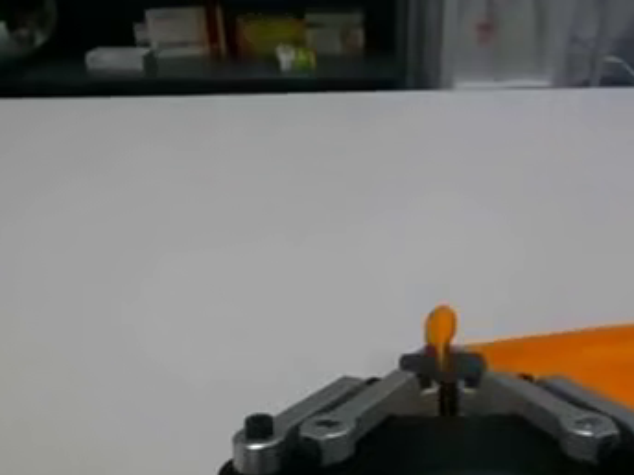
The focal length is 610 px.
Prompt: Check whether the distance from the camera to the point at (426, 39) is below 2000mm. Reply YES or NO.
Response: YES.

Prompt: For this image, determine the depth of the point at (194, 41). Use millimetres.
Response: 1515mm.

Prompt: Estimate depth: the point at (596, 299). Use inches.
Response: 9.7in.

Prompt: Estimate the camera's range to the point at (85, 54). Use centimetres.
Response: 147.8cm.

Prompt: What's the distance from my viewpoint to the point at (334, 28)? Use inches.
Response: 58.8in.

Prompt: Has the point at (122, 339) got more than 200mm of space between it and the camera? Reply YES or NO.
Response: YES.

